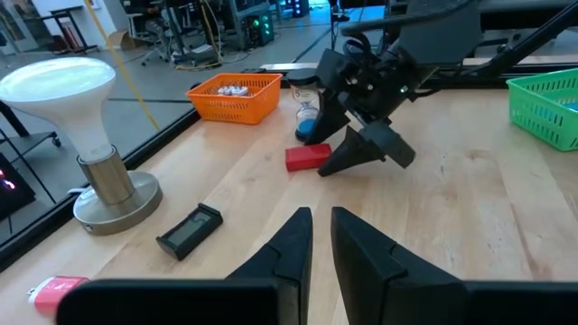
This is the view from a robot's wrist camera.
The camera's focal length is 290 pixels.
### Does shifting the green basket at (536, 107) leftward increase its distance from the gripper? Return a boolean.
false

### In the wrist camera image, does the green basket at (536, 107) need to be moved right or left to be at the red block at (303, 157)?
left

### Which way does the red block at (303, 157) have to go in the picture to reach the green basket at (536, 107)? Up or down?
up

